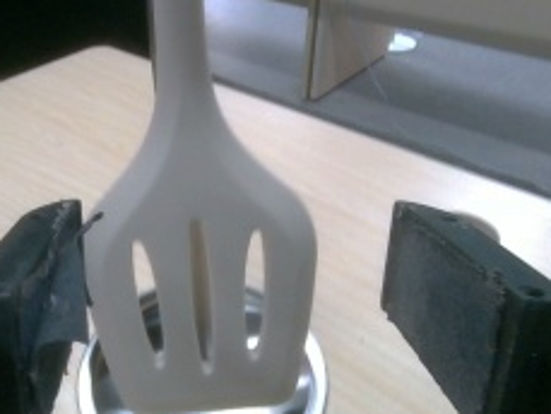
The range from the camera to the spot at pixel (398, 49) is 2.6 metres.
The spot at pixel (227, 78) sits 2.3 metres from the camera.
From the camera's viewpoint, the closer of the spot at pixel (13, 347) and the spot at pixel (256, 22) is the spot at pixel (13, 347).
